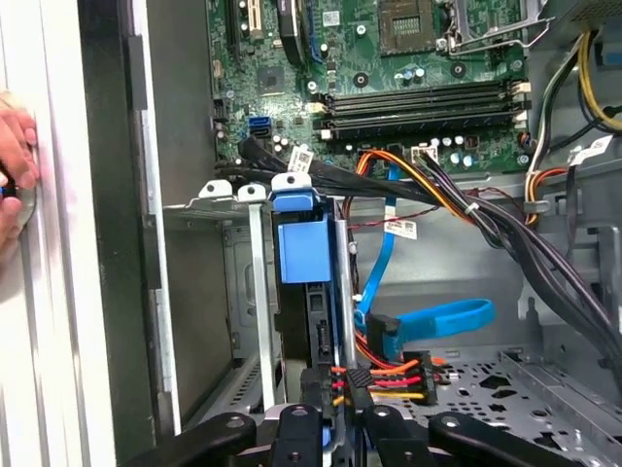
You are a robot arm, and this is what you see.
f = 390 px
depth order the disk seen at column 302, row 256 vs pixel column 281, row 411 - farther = The disk seen at column 302, row 256.
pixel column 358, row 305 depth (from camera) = 0.250 metres.
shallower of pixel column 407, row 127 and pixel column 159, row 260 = Pixel column 159, row 260.
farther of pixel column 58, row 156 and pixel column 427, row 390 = Pixel column 58, row 156.
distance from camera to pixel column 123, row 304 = 0.159 metres.
